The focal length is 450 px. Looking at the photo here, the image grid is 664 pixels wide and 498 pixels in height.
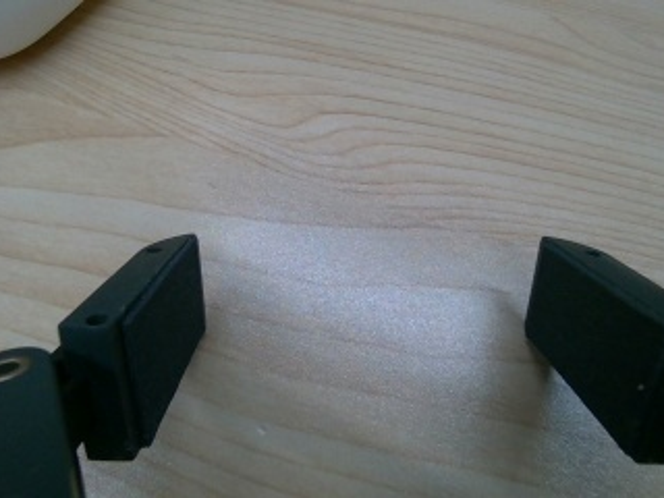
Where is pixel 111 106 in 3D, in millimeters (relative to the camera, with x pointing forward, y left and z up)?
(133, 65, 42)

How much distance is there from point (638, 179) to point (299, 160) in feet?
0.304

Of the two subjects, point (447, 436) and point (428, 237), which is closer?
point (447, 436)

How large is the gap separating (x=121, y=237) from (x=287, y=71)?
0.071 meters

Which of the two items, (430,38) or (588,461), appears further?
(430,38)

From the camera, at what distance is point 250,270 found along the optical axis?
0.108 meters

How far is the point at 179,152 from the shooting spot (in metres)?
0.125

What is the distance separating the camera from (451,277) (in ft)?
0.355

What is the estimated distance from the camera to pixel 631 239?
11.4 centimetres

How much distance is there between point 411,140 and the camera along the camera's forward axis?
0.128 m

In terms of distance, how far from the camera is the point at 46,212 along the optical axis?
0.378ft

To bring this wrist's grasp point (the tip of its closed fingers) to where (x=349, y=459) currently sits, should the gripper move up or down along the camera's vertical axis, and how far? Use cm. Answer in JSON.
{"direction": "down", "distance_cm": 3.6}

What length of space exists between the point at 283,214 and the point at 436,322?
4.6 centimetres

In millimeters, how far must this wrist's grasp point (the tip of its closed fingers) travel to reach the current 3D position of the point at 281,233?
23

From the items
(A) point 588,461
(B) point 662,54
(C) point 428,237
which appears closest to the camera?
(A) point 588,461

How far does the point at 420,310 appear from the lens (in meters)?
0.104

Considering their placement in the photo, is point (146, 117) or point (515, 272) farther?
point (146, 117)

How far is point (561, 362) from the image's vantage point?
0.081 m

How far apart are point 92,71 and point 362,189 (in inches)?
3.69

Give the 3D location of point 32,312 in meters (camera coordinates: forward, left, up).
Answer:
(0.103, 0.069, -0.015)

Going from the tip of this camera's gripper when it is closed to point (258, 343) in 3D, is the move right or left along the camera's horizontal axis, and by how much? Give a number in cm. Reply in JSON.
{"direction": "left", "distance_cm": 2.4}

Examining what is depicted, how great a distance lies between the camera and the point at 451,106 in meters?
0.134

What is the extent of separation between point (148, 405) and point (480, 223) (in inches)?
3.42

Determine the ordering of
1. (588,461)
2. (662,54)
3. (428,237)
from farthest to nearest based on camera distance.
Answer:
(662,54) → (428,237) → (588,461)

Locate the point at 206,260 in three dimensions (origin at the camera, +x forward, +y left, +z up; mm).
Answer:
(110, 31, -3)

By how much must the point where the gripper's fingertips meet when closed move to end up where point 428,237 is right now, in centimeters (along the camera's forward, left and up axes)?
(0.1, -1.6, 0.9)

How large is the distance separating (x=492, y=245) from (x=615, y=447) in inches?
1.95
